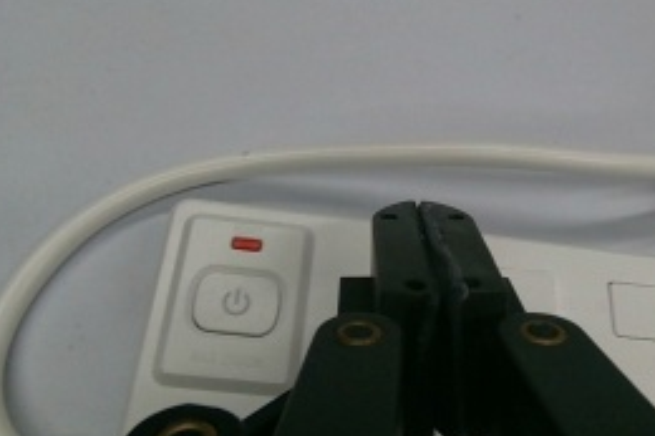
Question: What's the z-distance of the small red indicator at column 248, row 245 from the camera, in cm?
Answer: around 12.3 cm

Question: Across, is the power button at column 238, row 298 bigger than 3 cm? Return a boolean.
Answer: false

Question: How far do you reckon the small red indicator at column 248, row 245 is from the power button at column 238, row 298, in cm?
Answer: around 1.3 cm

